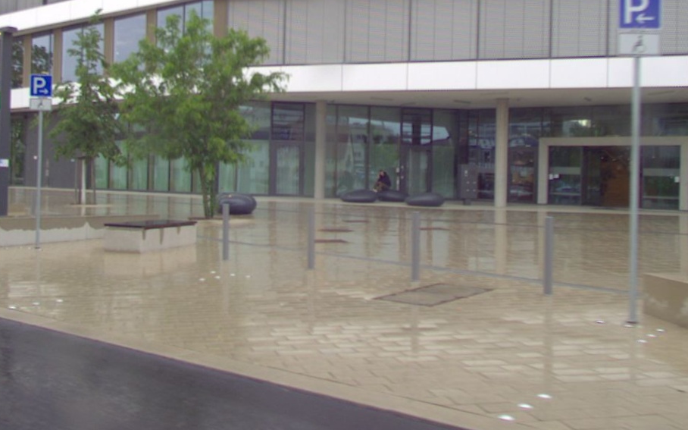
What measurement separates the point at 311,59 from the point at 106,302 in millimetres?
12816

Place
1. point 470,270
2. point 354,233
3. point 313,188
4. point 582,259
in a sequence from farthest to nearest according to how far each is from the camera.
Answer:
1. point 313,188
2. point 354,233
3. point 582,259
4. point 470,270

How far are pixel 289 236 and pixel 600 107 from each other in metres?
22.0

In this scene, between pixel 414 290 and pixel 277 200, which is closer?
pixel 414 290

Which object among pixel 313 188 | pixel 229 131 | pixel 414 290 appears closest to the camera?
pixel 414 290

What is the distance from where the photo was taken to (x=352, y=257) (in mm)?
13376

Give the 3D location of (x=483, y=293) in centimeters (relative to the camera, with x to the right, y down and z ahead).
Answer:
(165, 91, 937)

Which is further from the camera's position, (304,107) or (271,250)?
(304,107)

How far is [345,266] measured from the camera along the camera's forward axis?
12028mm

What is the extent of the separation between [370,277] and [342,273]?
0.56 m

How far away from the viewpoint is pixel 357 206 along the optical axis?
32.4 m

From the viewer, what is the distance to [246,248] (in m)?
14.6

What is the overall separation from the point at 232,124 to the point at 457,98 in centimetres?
1416

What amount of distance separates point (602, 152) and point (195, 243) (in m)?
26.7

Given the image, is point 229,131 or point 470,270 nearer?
point 470,270

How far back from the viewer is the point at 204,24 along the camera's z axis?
2273 centimetres

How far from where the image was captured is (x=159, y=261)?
13670mm

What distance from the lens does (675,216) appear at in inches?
1145

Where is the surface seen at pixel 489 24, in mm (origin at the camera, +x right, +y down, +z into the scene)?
(5674, -7269, 30018)

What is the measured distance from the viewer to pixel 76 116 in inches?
1044

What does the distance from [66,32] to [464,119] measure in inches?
886

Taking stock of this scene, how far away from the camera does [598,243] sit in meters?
16.4

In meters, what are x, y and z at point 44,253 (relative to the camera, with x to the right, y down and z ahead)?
(-5.82, 0.74, 14.27)
